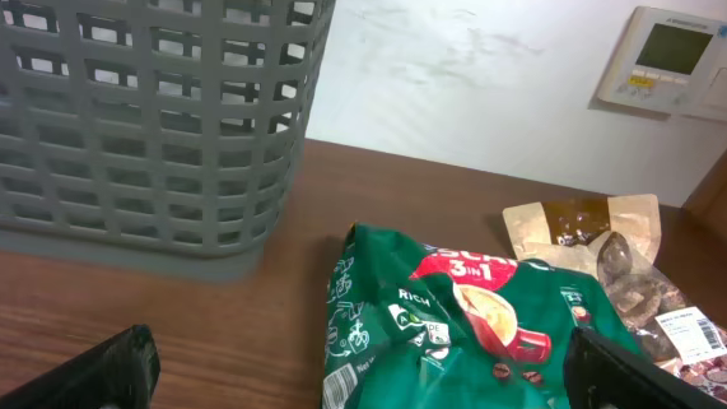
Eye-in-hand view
How far does the camera sit from the point at (452, 110)? Close to 0.588 m.
The point at (217, 182) — depth? 0.265 m or so.
From the camera's point of view, which is nearer: the point at (222, 370) or the brown snack pouch seen at (620, 254)? Pretty sure it's the point at (222, 370).
